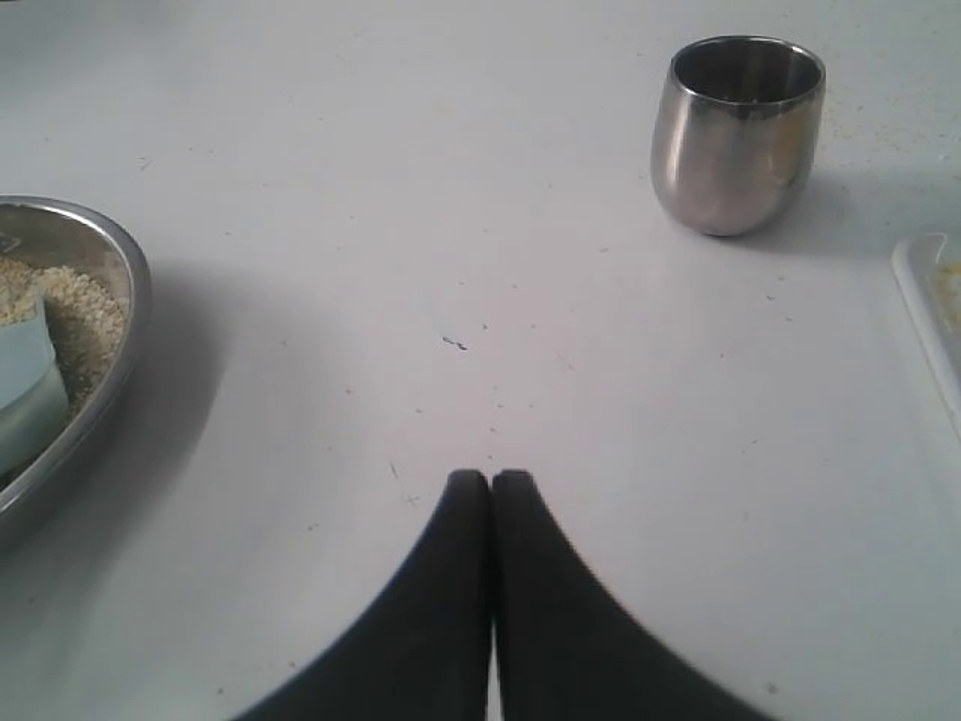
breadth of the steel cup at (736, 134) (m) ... 0.070
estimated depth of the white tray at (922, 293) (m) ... 0.320
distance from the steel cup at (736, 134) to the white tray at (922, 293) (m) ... 0.105
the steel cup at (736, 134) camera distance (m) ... 0.314
